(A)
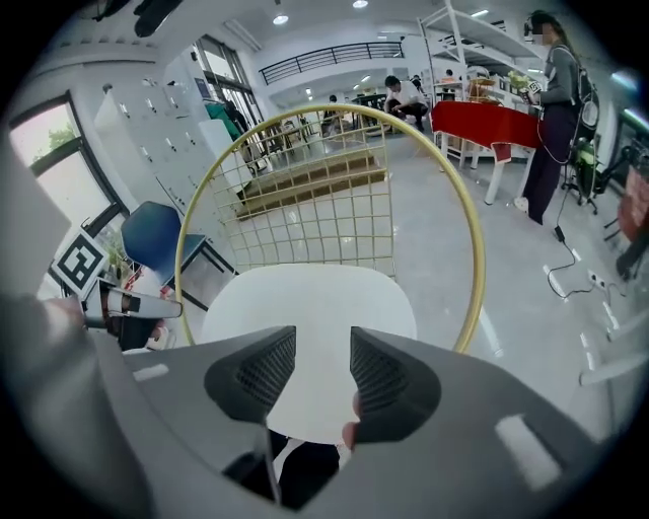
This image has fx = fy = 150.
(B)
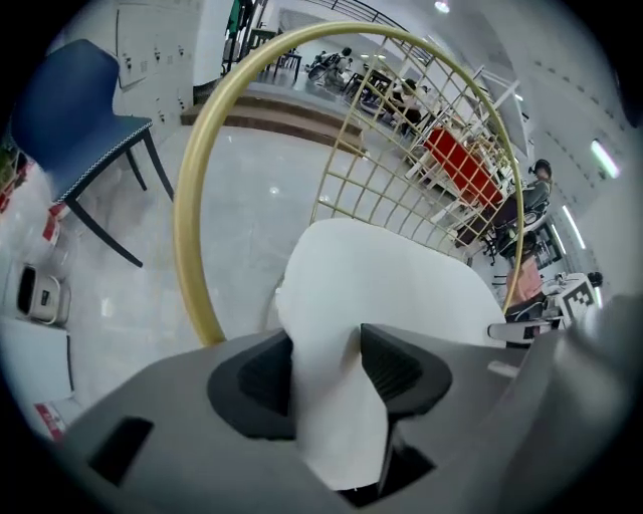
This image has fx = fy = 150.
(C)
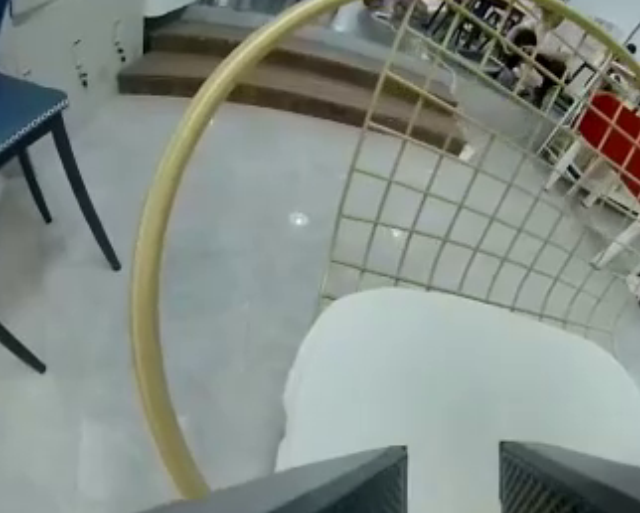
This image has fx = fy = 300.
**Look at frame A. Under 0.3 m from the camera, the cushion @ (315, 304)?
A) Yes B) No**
A

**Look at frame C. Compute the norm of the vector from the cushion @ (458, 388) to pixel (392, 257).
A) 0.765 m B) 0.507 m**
A

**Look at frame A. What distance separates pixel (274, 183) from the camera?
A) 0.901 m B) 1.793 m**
B

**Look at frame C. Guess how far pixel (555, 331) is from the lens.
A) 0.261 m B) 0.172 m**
A

